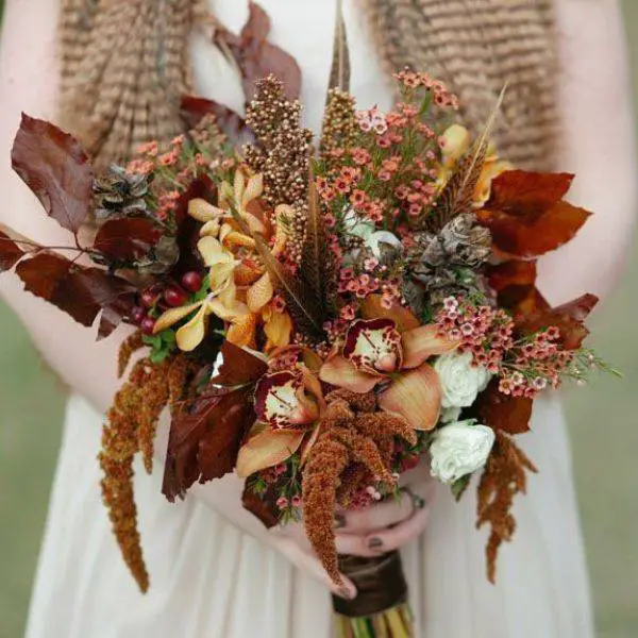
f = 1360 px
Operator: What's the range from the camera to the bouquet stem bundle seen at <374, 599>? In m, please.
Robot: 1.022 metres
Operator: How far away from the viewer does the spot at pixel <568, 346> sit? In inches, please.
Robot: 34.1 inches
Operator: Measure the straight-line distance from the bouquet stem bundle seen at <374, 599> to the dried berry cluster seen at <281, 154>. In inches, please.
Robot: 14.2 inches
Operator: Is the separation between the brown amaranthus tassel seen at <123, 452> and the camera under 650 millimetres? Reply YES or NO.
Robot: NO
